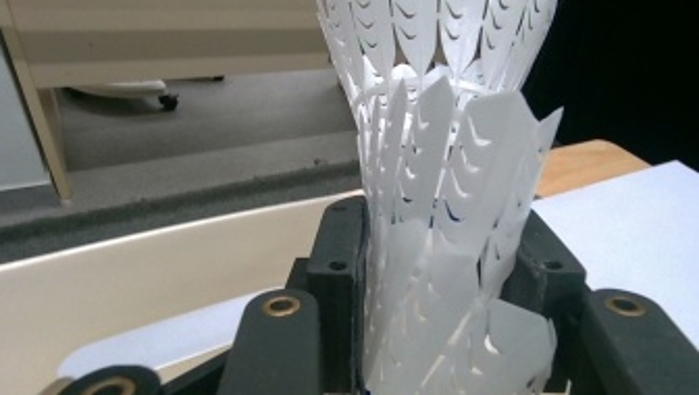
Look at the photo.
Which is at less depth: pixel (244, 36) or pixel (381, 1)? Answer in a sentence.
Pixel (381, 1) is nearer the lens.
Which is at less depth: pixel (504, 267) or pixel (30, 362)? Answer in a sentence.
Pixel (504, 267) is nearer the lens.
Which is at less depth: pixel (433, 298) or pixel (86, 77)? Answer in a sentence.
Pixel (433, 298) is nearer the lens.
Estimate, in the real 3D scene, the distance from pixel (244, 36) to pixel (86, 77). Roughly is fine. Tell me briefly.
Approximately 16 in.
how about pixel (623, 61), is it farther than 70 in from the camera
no
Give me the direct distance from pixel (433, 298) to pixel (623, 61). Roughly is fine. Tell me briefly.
Around 60 in.
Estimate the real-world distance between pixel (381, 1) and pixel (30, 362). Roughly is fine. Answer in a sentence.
The distance is about 6 in.
